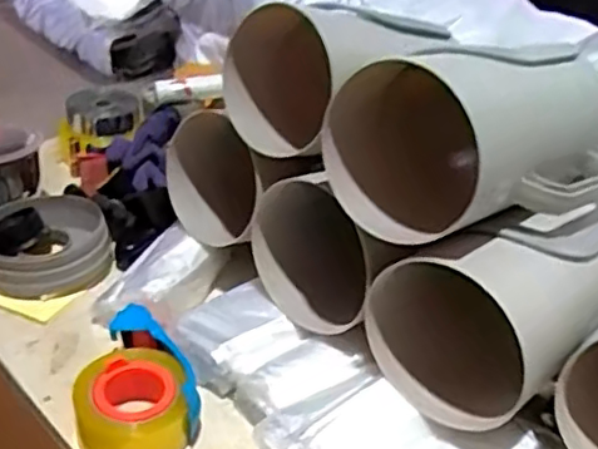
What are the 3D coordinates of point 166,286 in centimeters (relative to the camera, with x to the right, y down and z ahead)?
(-14.2, 6.6, 77.5)

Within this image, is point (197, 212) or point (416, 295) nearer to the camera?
point (416, 295)

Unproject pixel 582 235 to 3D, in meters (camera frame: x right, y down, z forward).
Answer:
(0.264, 0.010, 0.693)

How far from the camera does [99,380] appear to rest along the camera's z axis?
2.175 feet

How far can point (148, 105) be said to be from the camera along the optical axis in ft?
3.508

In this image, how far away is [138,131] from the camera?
102.1 centimetres

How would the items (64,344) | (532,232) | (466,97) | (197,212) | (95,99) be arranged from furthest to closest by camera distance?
(95,99) → (197,212) → (64,344) → (532,232) → (466,97)

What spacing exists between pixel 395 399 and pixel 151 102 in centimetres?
61.9

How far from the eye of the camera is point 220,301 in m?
0.797

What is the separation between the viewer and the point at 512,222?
675 millimetres

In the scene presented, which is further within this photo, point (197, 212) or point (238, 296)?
point (197, 212)

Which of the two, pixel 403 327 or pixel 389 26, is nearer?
pixel 403 327

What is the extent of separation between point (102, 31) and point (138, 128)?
1.600 metres

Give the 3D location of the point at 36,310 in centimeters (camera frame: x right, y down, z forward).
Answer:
(-29.9, 9.8, 82.5)

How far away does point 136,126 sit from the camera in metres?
1.045

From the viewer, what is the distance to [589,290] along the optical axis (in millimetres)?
658

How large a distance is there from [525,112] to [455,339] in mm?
217

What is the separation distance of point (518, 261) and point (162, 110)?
2.040ft

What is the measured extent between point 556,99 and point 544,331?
205 millimetres

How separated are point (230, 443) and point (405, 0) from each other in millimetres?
791

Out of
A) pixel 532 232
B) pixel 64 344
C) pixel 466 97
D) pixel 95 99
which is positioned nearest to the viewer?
pixel 466 97

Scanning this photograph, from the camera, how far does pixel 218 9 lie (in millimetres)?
1386

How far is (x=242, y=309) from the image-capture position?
77.2 centimetres
